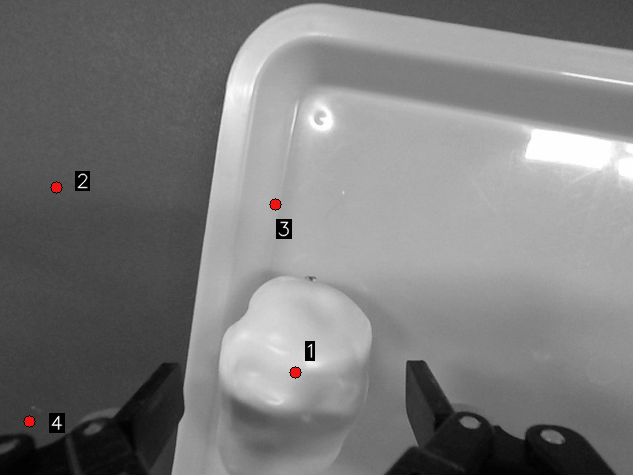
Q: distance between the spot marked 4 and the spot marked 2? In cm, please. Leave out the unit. 14.1
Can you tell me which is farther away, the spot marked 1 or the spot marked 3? spot marked 3
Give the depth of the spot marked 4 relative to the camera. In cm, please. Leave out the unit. 22.6
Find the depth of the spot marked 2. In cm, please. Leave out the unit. 20.5
